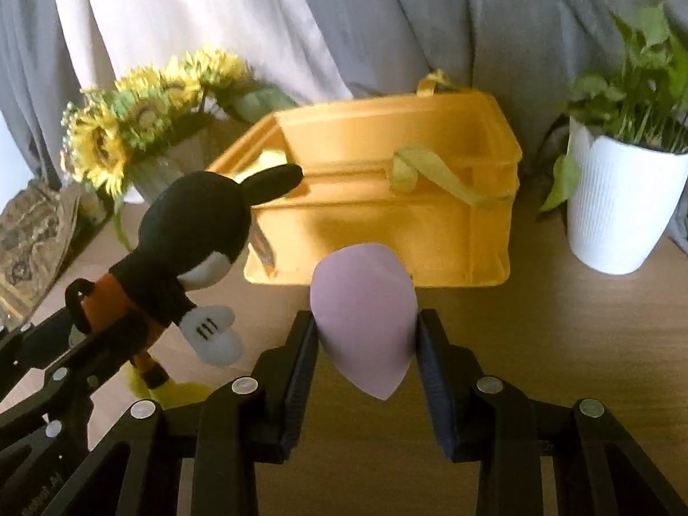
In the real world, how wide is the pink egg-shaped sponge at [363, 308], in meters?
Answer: To fit around the pink egg-shaped sponge at [363, 308], the fingers should spread 0.032 m.
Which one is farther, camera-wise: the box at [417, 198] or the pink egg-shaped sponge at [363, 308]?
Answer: Between the pink egg-shaped sponge at [363, 308] and the box at [417, 198], the one that lies farther from the camera is the box.
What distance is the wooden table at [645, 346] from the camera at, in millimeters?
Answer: The depth of the wooden table at [645, 346] is 232 mm.
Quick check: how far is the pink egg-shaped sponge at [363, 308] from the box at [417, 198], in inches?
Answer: The 3D distance between the pink egg-shaped sponge at [363, 308] and the box at [417, 198] comes to 7.4 in.
